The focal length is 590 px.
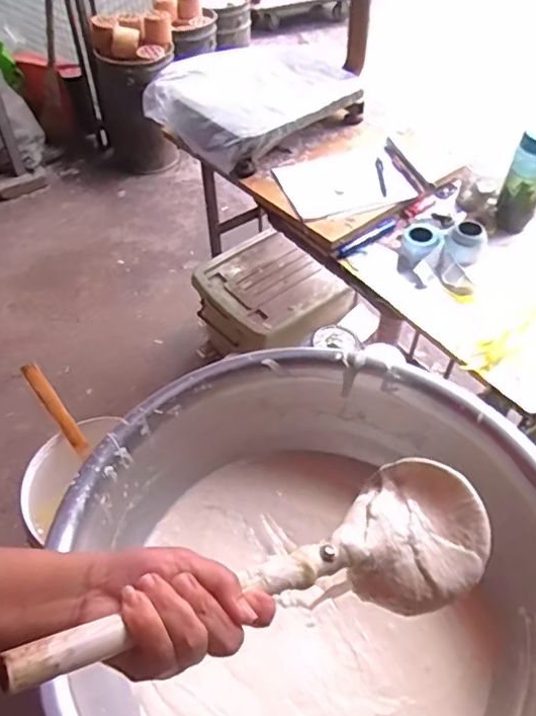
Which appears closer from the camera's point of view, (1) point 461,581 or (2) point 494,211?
(1) point 461,581

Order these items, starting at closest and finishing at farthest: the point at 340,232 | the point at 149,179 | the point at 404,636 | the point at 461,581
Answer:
1. the point at 461,581
2. the point at 404,636
3. the point at 340,232
4. the point at 149,179

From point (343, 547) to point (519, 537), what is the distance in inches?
14.20

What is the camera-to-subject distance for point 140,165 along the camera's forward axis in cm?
247.8

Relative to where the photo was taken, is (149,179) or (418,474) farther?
(149,179)

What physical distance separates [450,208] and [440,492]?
84.9cm

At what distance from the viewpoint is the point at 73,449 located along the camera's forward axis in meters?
1.037

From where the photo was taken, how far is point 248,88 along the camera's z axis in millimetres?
1379

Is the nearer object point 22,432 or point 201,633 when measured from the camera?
point 201,633

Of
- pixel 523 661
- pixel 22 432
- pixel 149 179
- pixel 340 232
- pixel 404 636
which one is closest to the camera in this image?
pixel 523 661

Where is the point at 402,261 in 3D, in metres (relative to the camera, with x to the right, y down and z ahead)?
(0.243, -0.175, 1.071)

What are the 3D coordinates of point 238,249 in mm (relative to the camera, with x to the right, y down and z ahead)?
(-85, -309, 1658)

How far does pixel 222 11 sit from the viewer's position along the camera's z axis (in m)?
2.557

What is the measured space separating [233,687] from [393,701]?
0.177m

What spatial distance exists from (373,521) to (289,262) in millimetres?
1225

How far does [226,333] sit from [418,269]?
2.080 ft

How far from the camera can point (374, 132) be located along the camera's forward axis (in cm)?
128.7

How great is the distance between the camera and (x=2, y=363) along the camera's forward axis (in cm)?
174.0

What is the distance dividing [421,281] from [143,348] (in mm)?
958

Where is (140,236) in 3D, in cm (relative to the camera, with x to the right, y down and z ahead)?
(-47.0, -44.6, 212.2)

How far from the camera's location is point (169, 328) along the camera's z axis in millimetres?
1773

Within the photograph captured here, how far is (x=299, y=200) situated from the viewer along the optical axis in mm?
1120

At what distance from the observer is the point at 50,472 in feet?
3.366
